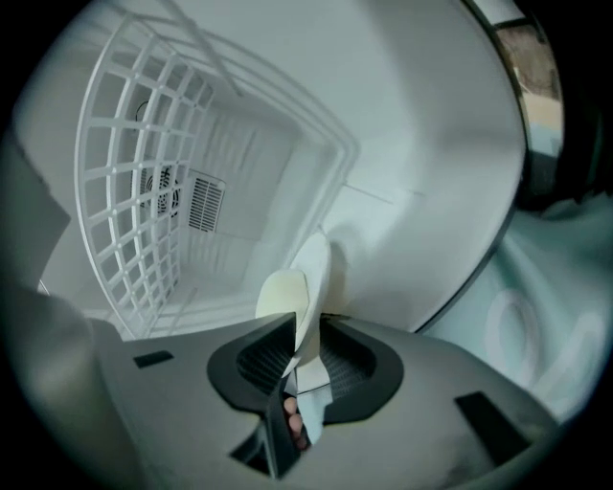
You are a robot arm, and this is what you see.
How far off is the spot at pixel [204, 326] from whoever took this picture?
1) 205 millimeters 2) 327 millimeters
1)
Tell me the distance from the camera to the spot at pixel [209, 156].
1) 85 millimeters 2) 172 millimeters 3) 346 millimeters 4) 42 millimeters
2)
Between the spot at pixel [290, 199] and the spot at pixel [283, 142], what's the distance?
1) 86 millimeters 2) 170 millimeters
1)
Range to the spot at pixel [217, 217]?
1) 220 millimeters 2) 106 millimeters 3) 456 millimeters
1)
